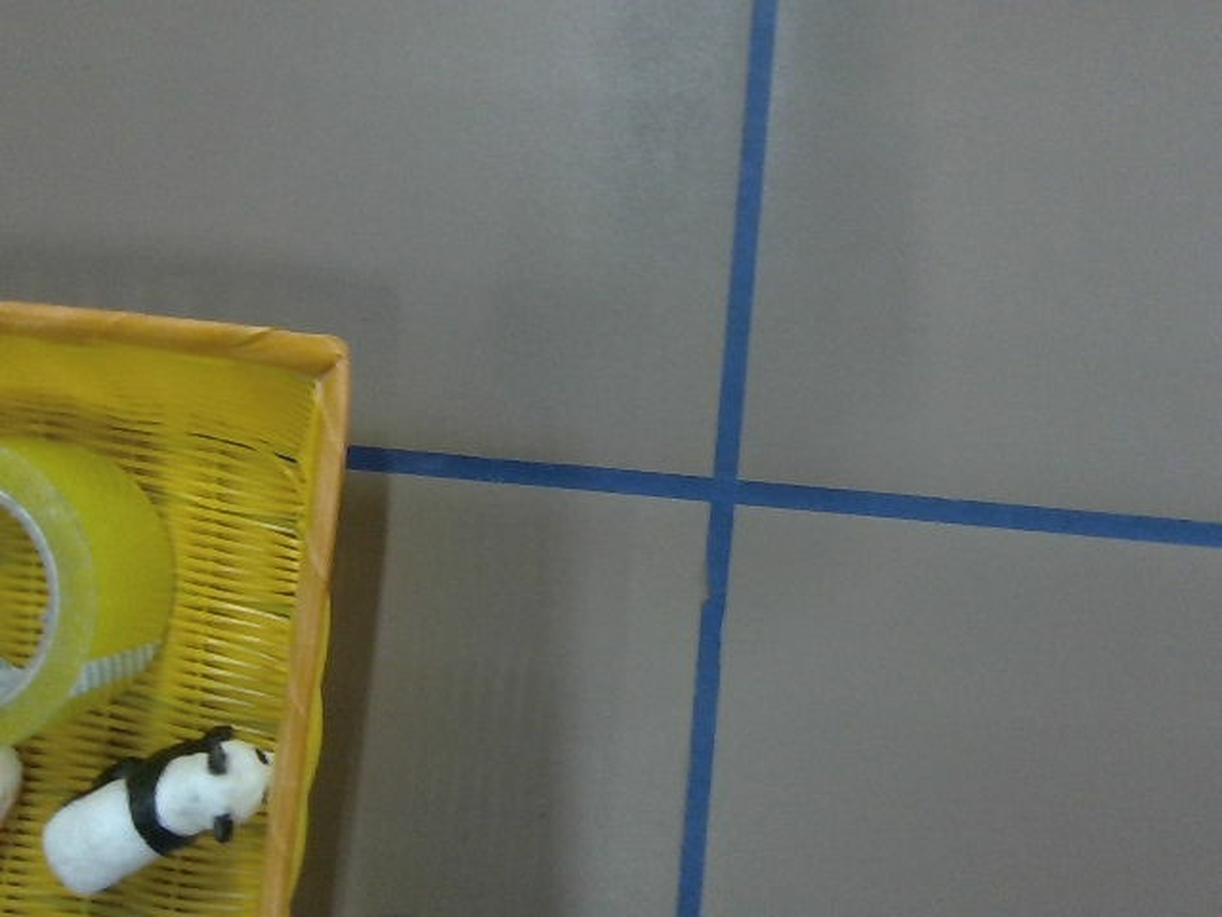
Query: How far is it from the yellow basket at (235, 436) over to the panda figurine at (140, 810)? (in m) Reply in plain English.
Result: They're about 0.141 m apart.
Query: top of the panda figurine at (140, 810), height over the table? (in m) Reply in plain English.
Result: It reaches 0.056 m.
